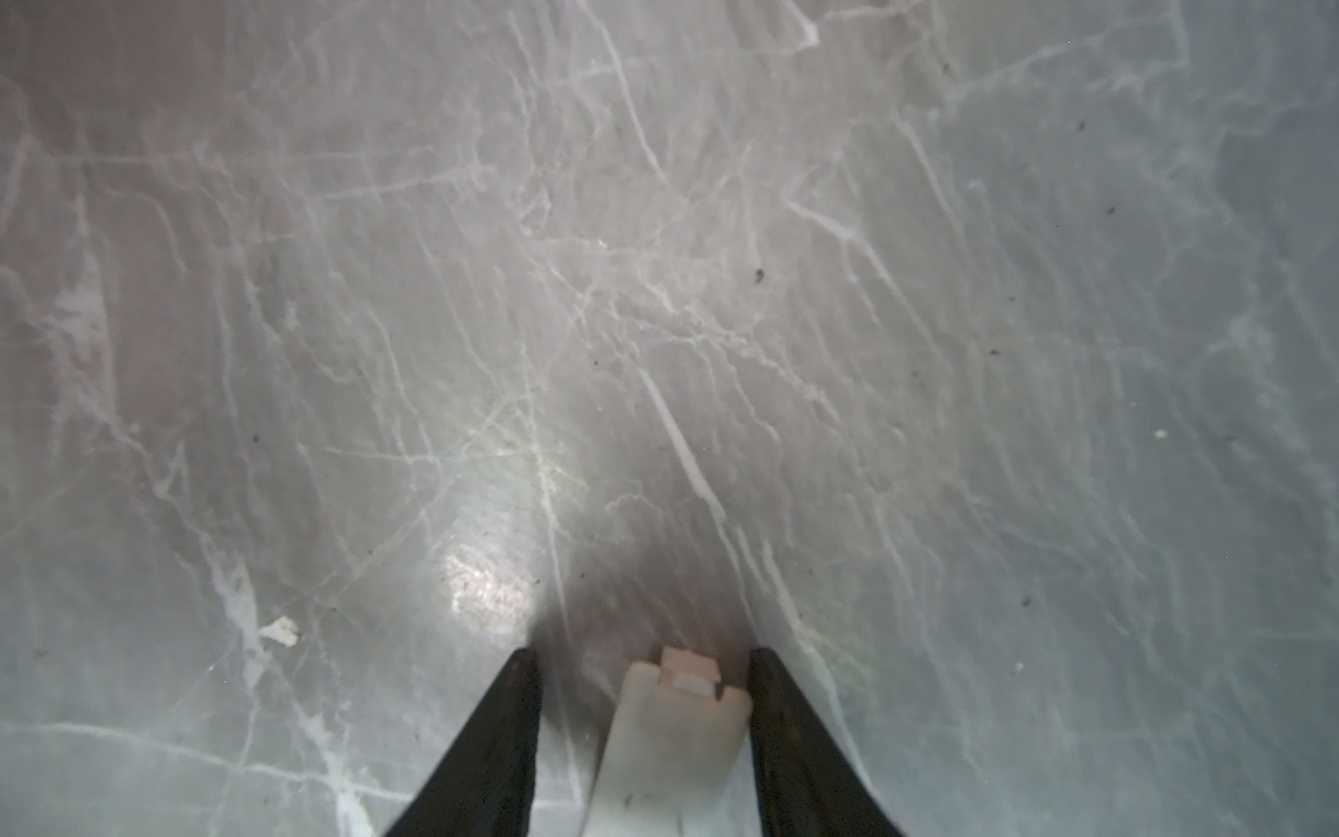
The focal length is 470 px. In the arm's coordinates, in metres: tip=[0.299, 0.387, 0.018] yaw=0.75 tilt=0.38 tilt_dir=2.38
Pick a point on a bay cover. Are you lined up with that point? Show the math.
Bay cover: at (674, 747)
Spot straight below the gripper: (648, 673)
Offset right in the image: about 0.006 m
Offset up in the image: about -0.014 m
Image right, in the arm's axes = (cos(yaw), sin(yaw)) = (cos(0.75), sin(0.75)) = (0.732, 0.682)
Image up, in the arm's axes = (-sin(yaw), cos(yaw)) = (-0.682, 0.732)
Move = offset right * image right + offset up * image up = 0.006 * (0.732, 0.682) + (-0.014) * (-0.682, 0.732) = (0.014, -0.006) m
Goal = tip + move = (0.299, 0.387) + (0.014, -0.006) = (0.313, 0.381) m
Length of the move = sqrt(0.014^2 + (-0.006)^2) = 0.015 m
Lined up (within 0.02 m)? 0.015 < 0.02, so yes
